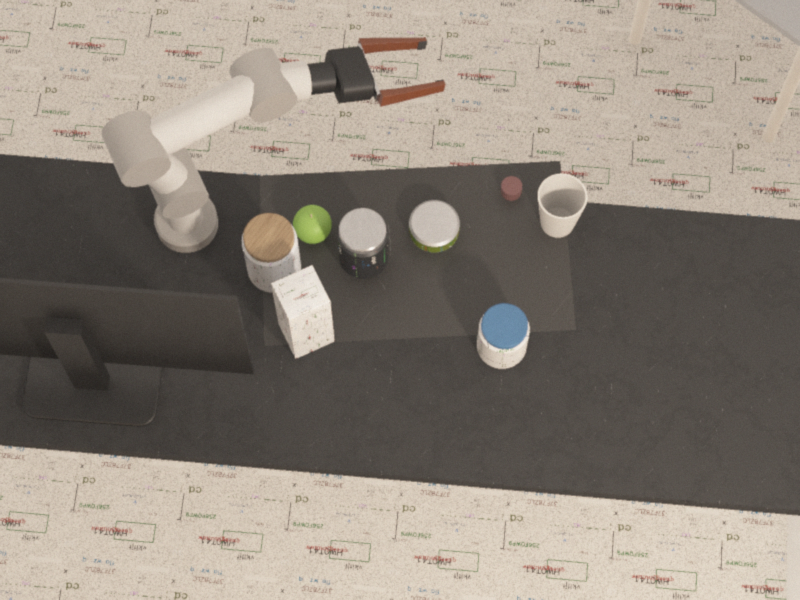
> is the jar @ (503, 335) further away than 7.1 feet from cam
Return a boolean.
True
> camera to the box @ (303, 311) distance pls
9.3 feet.
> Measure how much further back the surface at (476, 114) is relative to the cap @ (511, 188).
3.3 feet.
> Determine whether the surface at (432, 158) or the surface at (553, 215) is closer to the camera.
The surface at (553, 215).
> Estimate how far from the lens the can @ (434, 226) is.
10.0 feet.
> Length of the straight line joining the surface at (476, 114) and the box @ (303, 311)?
4.5 feet.
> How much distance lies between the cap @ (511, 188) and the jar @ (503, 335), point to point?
1.0 feet.
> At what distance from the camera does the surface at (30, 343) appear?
9.4 feet.
